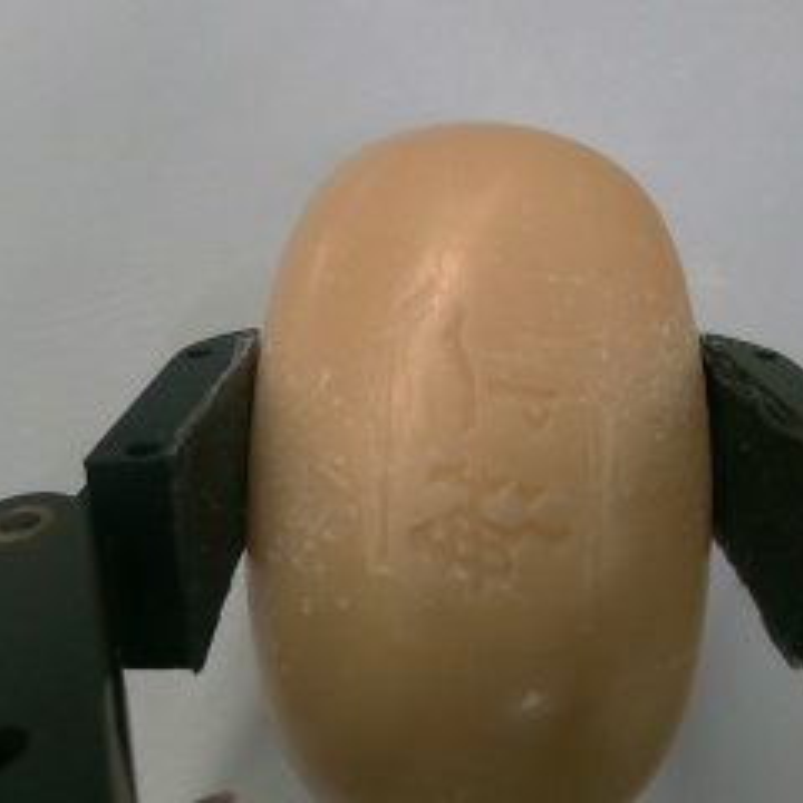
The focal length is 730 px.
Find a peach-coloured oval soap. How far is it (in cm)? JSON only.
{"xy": [480, 537], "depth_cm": 7.9}
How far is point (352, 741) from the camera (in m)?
0.08
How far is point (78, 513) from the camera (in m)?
0.07
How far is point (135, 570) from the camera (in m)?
0.07
